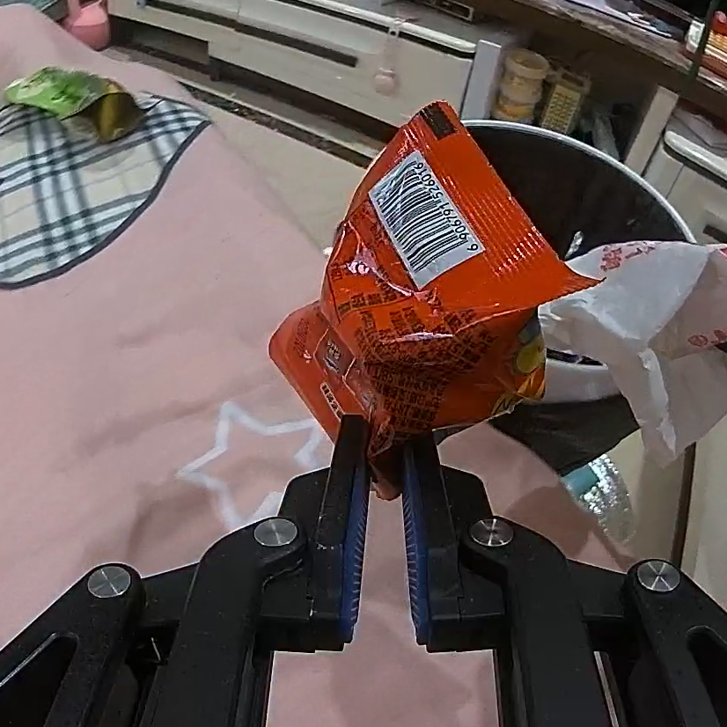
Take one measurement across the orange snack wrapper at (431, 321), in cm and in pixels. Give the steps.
Physical size ~ 5.5 cm
Edge pixels: (344, 216), (505, 411)
Size in the image = sqrt((505 - 344)**2 + (411 - 216)**2) = 253 px
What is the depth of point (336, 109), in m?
1.241
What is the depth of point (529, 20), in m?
0.903
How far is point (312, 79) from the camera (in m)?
1.186
